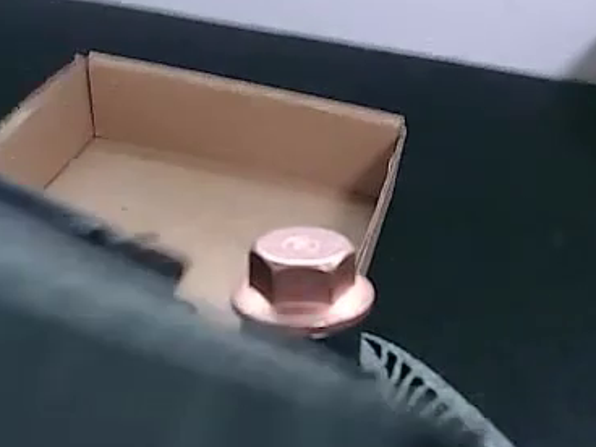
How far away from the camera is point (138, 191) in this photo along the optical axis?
358 mm

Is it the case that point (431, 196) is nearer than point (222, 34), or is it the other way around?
point (431, 196)

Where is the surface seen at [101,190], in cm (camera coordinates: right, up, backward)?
(-9.4, 1.6, -35.5)

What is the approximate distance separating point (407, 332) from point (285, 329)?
0.195 m

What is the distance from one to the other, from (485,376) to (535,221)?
10.7 cm

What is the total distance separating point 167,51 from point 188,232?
7.08 inches

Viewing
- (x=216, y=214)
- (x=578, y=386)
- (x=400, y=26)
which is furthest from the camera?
(x=400, y=26)

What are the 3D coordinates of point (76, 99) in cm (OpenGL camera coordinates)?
(-10.7, 6.0, -36.1)

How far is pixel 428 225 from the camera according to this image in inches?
13.78

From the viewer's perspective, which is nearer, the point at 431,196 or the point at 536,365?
the point at 536,365

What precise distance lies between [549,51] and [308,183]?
0.204 m

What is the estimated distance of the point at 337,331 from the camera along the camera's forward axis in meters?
0.108

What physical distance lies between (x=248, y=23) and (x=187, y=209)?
0.631ft

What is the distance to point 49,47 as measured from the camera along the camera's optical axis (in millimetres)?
480

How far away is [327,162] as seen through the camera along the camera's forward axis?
0.359 meters

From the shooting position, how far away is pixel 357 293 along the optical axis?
109 millimetres

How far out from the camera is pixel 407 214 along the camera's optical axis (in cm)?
35.7

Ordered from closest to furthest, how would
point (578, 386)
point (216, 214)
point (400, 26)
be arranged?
point (578, 386)
point (216, 214)
point (400, 26)

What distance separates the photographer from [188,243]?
33.2cm

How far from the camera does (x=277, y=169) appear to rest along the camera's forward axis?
14.46 inches

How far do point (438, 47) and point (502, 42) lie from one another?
41 millimetres

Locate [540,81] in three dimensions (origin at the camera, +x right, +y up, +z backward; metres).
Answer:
(0.156, 0.091, -0.470)
